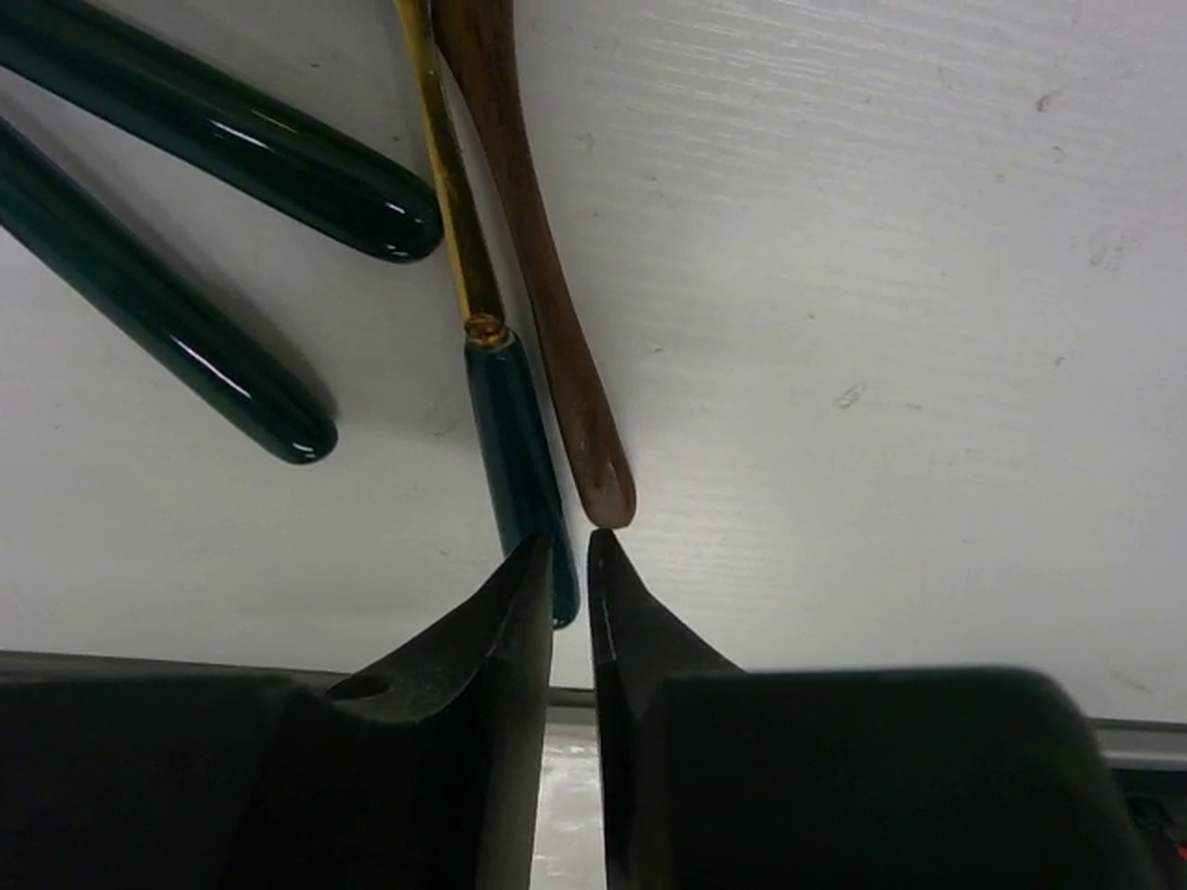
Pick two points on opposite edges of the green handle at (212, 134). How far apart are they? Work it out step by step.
Physical span ≈ 1.3 cm
Edges: (197, 165), (239, 83)
Span in the image = √((239 − 197)² + (165 − 83)²) = 92 px
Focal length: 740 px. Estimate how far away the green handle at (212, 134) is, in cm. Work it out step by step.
Distance = focal length × physical span / span in the image = 740 × 1.3 / 92 = 10.5 cm
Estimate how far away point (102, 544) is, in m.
0.173
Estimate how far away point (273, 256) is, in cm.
12.6
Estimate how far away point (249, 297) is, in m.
0.131
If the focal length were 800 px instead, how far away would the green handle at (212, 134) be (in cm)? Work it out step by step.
Distance = focal length × physical span / span in the image = 800 × 1.3 / 92 = 11.3 cm
